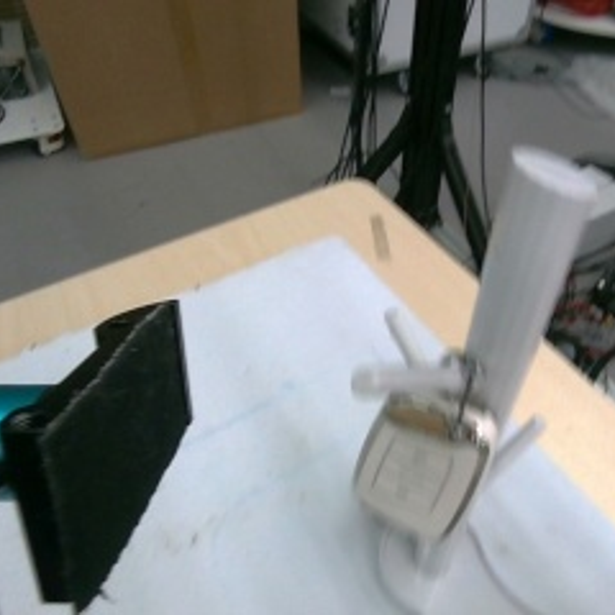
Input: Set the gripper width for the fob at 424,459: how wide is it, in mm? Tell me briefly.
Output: Measured across, the fob at 424,459 comes to 39 millimeters.
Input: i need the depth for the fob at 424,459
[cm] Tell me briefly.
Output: The camera sees the fob at 424,459 at a depth of 18.3 centimeters.
